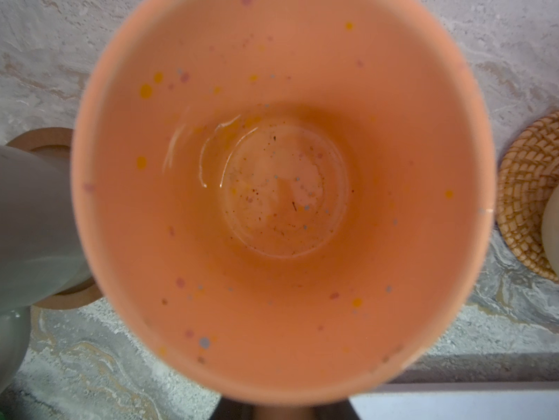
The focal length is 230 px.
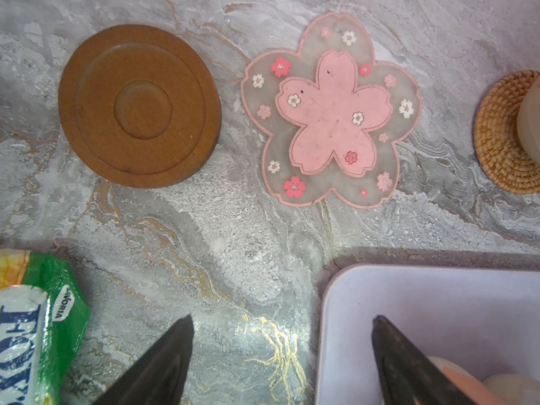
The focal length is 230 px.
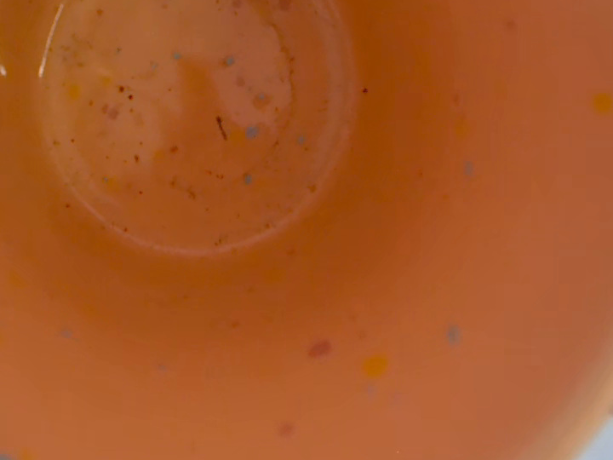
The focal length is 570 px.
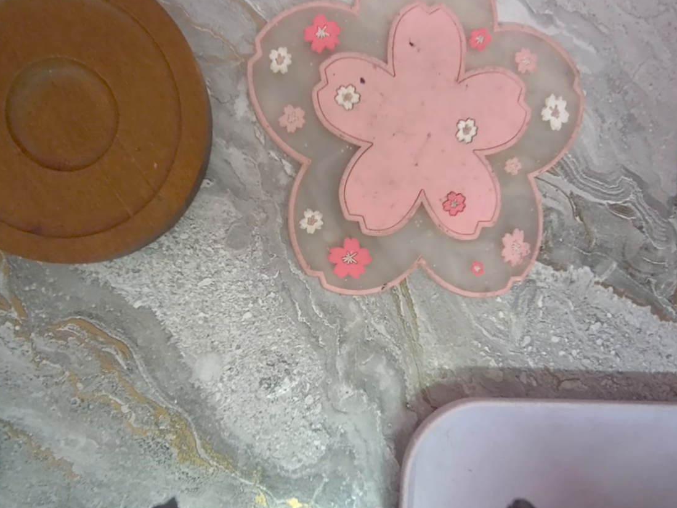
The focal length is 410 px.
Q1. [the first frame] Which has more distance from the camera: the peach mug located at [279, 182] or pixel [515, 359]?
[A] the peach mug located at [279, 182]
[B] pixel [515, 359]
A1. B

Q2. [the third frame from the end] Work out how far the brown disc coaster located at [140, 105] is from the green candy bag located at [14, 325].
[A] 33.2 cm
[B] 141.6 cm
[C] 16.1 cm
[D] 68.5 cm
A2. C

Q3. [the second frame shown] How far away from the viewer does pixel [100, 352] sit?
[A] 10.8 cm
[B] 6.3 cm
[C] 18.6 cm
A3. C

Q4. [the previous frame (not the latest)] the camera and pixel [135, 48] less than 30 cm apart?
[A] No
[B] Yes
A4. B

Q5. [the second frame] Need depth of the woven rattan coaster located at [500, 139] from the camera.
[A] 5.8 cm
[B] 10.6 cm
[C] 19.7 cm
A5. C

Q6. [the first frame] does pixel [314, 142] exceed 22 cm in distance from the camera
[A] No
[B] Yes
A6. A

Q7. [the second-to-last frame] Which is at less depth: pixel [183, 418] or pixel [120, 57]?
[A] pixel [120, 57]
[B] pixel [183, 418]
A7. B

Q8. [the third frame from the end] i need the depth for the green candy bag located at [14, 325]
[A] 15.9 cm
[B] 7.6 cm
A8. A

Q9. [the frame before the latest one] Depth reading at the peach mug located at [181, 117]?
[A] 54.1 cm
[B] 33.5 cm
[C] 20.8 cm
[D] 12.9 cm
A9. D

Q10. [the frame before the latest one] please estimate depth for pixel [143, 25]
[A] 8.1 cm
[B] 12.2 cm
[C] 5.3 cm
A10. B

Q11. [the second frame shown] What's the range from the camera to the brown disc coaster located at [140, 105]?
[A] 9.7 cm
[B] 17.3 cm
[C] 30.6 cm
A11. B

